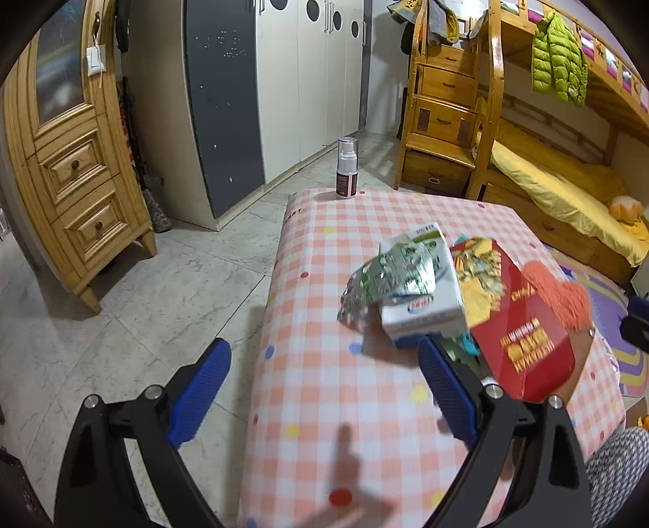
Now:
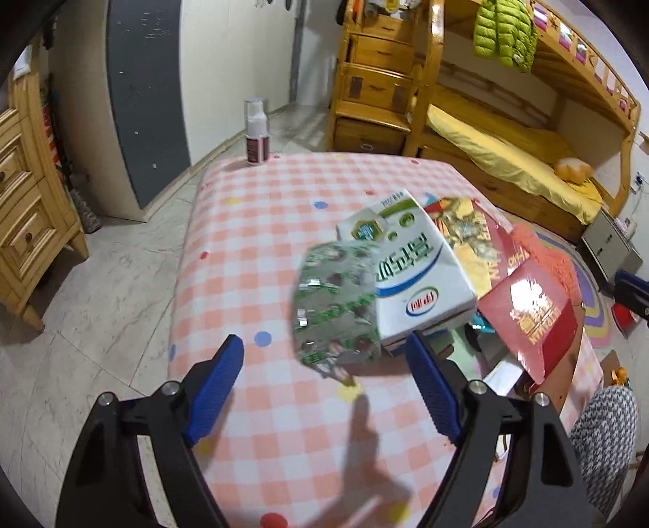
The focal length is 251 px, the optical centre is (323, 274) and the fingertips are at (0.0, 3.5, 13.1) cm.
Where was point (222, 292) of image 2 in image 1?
[321, 308]
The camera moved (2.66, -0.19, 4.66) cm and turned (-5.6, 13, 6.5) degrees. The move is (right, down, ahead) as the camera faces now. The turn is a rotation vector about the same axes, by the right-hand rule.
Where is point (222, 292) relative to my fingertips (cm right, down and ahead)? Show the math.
Match in image 1: (321, 308)
Lens distortion: too large to triangulate
Estimated depth ≈ 18.2 cm
Right of the camera ≈ -7.8 cm
Down from the camera ≈ 1.4 cm
From the fingertips = (right, down, depth) − fingertips = (-7.8, 1.4, 18.2) − (0.0, 3.5, 13.1) = (-7.8, -2.1, 5.1) cm
Would closing now pinch that exact spot? no
